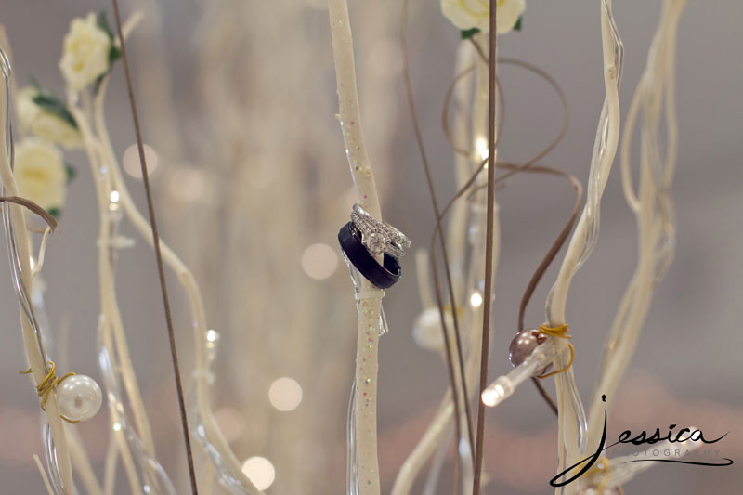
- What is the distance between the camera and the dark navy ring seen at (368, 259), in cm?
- 29.6 cm or so.
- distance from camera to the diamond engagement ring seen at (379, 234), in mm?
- About 298 mm from the camera.
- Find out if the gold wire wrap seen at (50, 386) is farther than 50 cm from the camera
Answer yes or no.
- no
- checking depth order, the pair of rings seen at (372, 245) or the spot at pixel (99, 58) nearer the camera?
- The pair of rings seen at (372, 245) is closer.
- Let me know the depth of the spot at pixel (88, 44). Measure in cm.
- Roughly 42.5 cm from the viewpoint.
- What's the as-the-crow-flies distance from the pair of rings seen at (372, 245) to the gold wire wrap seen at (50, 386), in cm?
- Roughly 10.9 cm.
